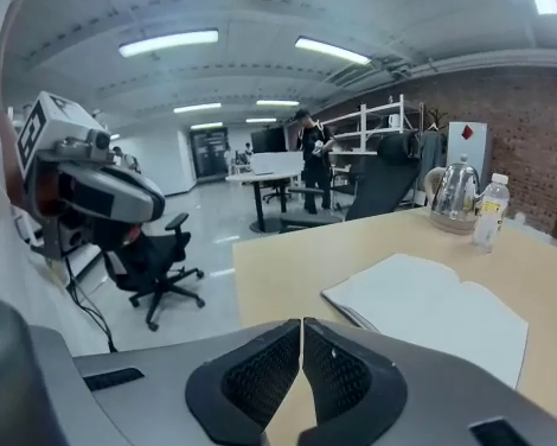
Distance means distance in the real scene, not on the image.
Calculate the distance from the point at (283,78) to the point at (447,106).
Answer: Looks like 3.37 metres.
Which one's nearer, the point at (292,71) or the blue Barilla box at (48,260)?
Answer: I can't find the blue Barilla box in this picture.
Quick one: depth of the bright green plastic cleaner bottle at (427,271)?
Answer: This photo doesn't show any bright green plastic cleaner bottle.
